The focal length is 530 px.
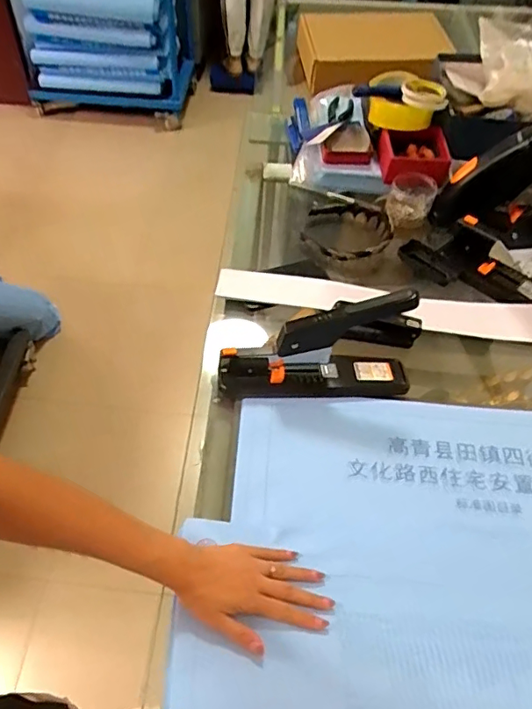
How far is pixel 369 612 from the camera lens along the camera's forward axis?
1.945ft

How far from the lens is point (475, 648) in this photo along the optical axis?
587mm

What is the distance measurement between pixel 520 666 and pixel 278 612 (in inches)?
10.87

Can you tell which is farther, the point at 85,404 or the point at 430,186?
the point at 85,404

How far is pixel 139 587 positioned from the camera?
1455mm

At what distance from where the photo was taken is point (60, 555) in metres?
1.477

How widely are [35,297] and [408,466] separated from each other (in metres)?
1.721

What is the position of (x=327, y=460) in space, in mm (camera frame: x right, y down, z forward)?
(84, 149, 724)

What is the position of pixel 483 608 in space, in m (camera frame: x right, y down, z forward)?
(0.262, 0.309, 0.627)

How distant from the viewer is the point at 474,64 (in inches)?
48.91

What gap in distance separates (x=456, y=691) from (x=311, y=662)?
6.17 inches

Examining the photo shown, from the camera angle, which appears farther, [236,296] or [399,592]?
[236,296]

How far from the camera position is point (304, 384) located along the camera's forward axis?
0.796 m

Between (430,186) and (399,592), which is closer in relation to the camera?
(399,592)

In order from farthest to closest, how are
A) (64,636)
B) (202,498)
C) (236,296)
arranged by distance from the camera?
1. (64,636)
2. (236,296)
3. (202,498)

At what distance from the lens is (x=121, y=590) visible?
57.22 inches

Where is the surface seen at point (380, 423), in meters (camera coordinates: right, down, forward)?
(0.164, 0.102, 0.767)

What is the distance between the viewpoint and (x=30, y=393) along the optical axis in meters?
1.925

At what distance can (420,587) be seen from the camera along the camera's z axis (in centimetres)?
64.2

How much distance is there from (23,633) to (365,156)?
1.512m

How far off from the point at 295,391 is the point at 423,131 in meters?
0.662

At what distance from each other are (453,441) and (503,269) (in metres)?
0.377

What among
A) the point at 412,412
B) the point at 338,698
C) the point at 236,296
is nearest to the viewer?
the point at 338,698
